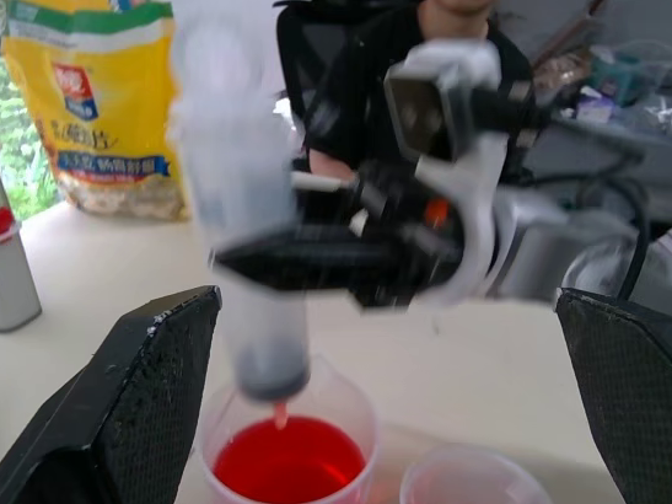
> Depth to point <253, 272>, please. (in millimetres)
182 mm.
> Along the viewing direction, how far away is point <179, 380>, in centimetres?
Looks like 7.8 cm.
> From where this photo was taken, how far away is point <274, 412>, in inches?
10.7 in from the camera.
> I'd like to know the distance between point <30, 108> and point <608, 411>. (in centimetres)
About 64.2 cm apart.
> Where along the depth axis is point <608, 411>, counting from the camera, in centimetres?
It's 8.1 cm away.
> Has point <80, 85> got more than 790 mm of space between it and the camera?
no
